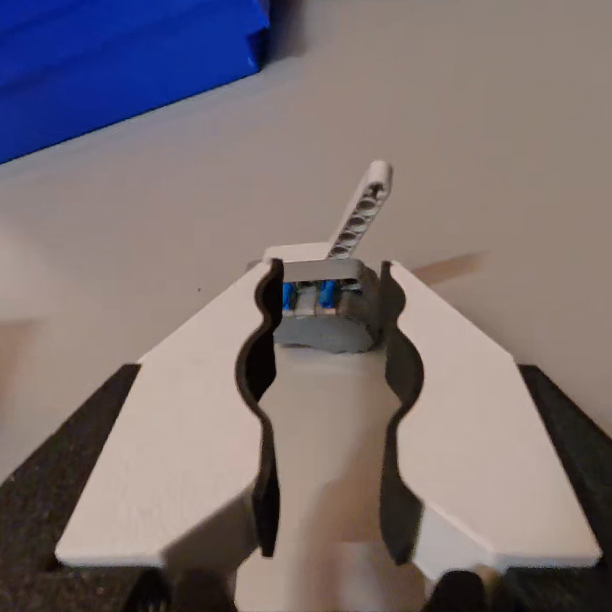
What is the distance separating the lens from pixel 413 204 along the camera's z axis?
0.729 ft

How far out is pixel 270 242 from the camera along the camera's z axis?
0.24m

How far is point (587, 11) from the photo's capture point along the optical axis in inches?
9.74

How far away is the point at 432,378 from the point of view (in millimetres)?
90

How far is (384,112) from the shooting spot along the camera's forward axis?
26.4cm

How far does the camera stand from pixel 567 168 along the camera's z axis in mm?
202

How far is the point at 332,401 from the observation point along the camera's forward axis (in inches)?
7.27

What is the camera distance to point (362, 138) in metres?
0.26
